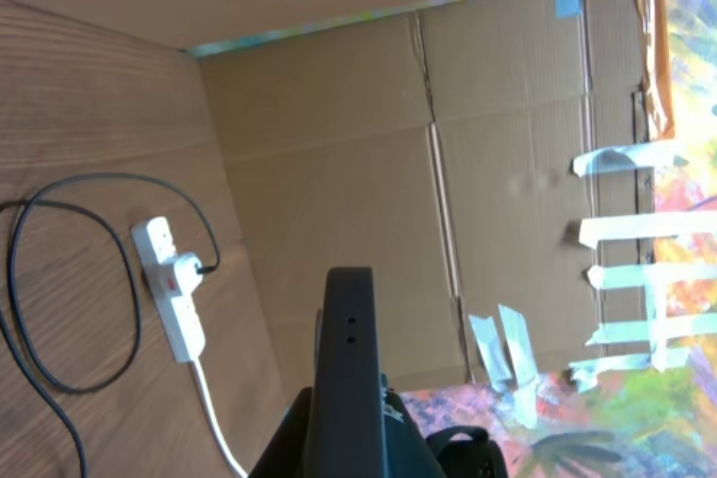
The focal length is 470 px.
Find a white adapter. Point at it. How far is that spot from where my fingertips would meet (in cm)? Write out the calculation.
Where the fingertips would meet: at (351, 412), depth: about 9.5 cm
White adapter: at (173, 270), depth: about 61.1 cm
Forward = object depth - fingertip depth = 61.1 - 9.5 = 51.6 cm
Right of the fingertips: about -23.6 cm
Down from the fingertips: about 0.0 cm
Straight-line distance = sqrt(forward^2 + right^2 + down^2) = sqrt(51.6^2 + (-23.6)^2 + 0.0^2) = 56.7 cm
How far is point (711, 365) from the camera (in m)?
1.045
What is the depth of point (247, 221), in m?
1.015
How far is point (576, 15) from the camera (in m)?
0.868
